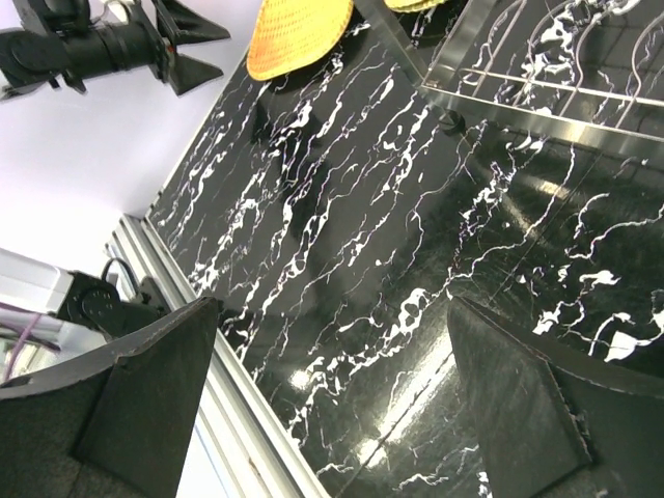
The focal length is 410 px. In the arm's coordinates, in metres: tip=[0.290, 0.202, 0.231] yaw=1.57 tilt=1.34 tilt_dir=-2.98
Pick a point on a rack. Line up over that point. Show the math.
Rack: pixel (568, 70)
Where the gripper would land: (500, 371)
Error right in the image ~ 0.103 m
Error up in the image ~ 0.242 m
Image right, in the arm's axes = (cos(yaw), sin(yaw)) = (cos(1.57), sin(1.57)) = (0.001, 1.000)
Image up, in the arm's axes = (-sin(yaw), cos(yaw)) = (-1.000, 0.001)
Move = error right * image right + error up * image up = 0.103 * (0.001, 1.000) + 0.242 * (-1.000, 0.001) = (-0.242, 0.103) m
New position = tip + move = (0.290, 0.202) + (-0.242, 0.103) = (0.048, 0.305) m
Length of the move = sqrt((-0.242)**2 + 0.103**2) = 0.263 m
Already lined up (within 0.02 m)? 0.263 >= 0.02, so no
